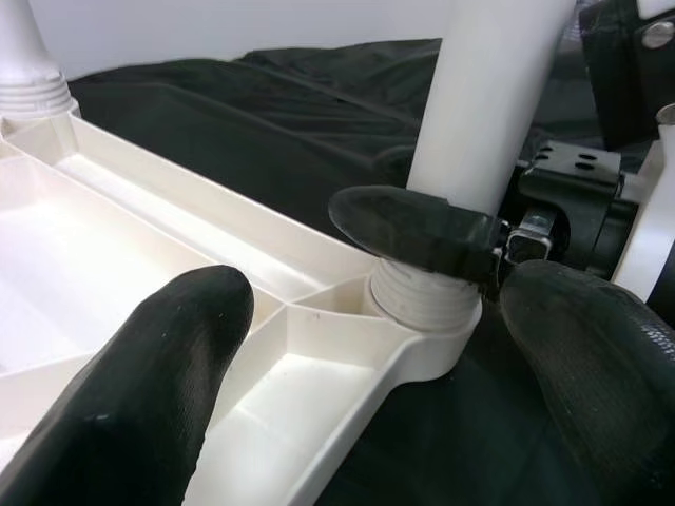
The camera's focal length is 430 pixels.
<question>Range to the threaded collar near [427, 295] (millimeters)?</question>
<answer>176 mm</answer>
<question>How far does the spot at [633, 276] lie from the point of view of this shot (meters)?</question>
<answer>0.140 m</answer>
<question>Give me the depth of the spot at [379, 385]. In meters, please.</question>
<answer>0.167 m</answer>
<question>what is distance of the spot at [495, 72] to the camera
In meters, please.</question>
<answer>0.146 m</answer>
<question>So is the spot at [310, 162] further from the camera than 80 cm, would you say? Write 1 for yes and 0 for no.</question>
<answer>0</answer>
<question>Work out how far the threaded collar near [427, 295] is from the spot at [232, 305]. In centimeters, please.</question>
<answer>10.6 cm</answer>
